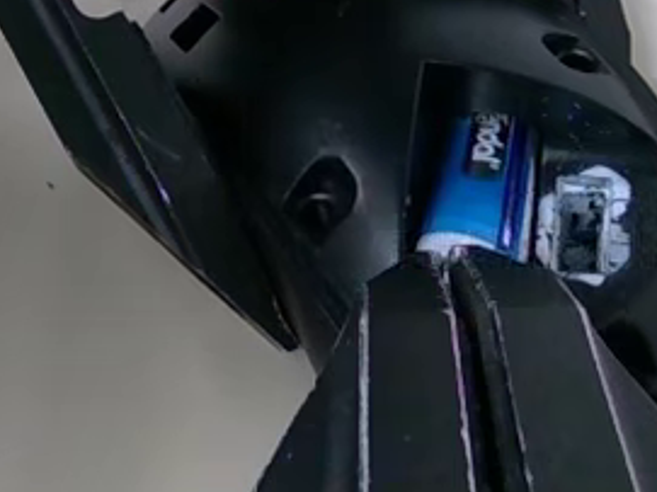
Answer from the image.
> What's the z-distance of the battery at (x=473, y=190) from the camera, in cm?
Somewhere near 12.5 cm.
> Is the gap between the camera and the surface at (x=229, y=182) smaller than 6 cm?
No.
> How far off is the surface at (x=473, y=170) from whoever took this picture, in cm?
It's about 12.7 cm away.
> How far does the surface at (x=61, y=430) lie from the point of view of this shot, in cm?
It's roughly 14.6 cm from the lens.
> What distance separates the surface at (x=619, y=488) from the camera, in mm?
The depth is 62 mm.
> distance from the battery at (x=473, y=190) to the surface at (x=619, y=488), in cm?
It's about 6.7 cm.
